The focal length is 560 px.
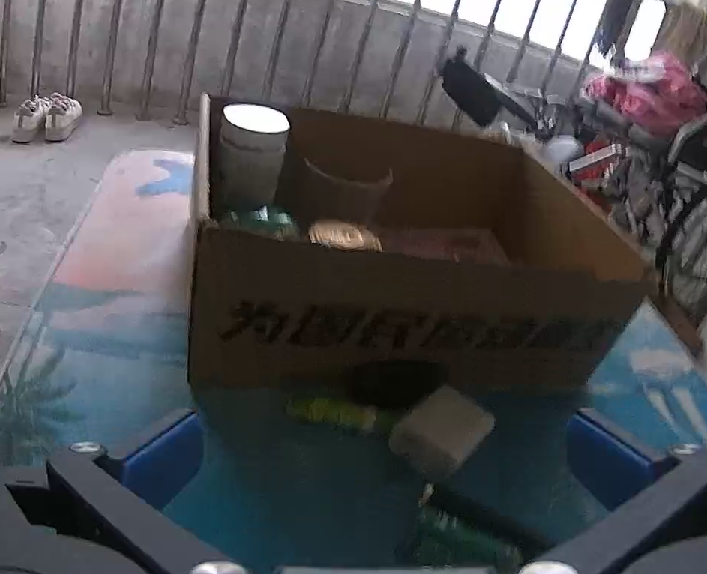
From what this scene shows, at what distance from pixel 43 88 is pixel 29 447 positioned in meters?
2.093

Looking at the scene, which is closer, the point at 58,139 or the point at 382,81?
the point at 58,139

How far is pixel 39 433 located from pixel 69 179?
1418mm

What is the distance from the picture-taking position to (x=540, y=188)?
0.501 m

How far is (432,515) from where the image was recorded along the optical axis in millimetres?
260

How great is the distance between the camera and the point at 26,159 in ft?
4.910

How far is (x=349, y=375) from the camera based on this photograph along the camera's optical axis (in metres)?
0.351

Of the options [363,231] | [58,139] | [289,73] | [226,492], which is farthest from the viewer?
[289,73]

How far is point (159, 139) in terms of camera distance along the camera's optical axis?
1839 mm

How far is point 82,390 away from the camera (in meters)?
0.304

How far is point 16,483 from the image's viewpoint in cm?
8.1

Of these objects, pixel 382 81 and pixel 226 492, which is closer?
pixel 226 492

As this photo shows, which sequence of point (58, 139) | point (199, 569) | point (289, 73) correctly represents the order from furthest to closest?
point (289, 73)
point (58, 139)
point (199, 569)

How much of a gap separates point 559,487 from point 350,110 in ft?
6.329

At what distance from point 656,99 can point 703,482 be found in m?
1.568

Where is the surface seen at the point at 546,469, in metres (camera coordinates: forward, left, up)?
(0.338, -0.126, -0.121)

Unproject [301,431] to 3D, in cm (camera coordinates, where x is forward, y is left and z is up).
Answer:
(32.4, 3.1, -8.5)

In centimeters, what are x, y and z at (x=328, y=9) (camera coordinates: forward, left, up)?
(183.3, 10.2, 99.6)

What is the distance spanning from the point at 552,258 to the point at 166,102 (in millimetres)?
1875

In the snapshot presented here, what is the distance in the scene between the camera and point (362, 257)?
0.290 m

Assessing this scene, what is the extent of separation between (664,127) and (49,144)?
1.883 metres

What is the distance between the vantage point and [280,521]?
0.269 metres

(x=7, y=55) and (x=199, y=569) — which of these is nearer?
(x=199, y=569)
